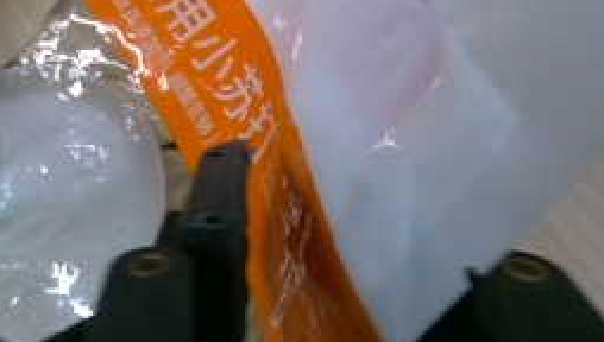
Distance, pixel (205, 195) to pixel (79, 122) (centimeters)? 7.6 cm
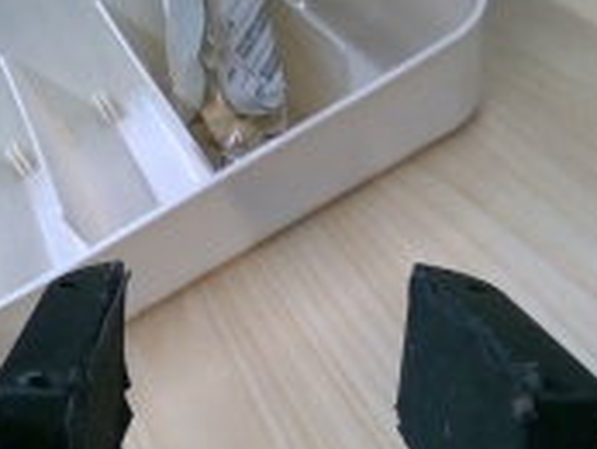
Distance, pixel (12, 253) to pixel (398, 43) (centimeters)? 19.6 cm
